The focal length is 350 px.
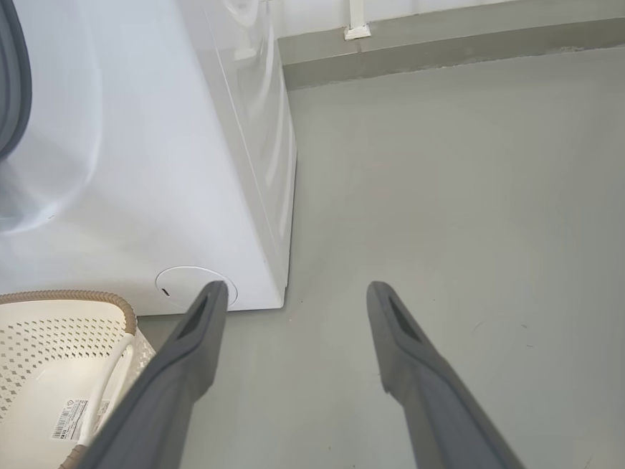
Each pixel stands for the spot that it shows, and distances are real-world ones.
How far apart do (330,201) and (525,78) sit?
565 mm

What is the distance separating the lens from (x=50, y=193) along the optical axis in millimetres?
342

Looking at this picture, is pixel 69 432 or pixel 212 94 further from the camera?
pixel 69 432

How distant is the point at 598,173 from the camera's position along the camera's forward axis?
0.592 m

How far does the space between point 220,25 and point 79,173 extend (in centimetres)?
19.0

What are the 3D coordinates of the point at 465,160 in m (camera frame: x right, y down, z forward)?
(0.277, -0.135, 0.660)

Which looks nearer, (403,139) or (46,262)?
(46,262)

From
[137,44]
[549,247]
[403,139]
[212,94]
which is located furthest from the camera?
[403,139]

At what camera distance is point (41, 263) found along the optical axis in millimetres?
406

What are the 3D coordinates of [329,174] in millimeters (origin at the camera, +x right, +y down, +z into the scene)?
(31, -116, 689)

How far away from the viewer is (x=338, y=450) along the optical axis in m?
0.373

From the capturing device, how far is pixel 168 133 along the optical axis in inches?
10.93

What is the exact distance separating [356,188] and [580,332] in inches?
14.88

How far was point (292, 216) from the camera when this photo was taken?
1.999ft

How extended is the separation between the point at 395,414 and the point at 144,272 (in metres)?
0.334

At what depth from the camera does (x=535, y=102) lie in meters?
0.749

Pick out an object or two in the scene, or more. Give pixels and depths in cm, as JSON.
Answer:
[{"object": "big white washing machine", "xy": [128, 135], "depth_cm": 27.8}]

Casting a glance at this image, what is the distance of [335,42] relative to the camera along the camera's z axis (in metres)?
0.950
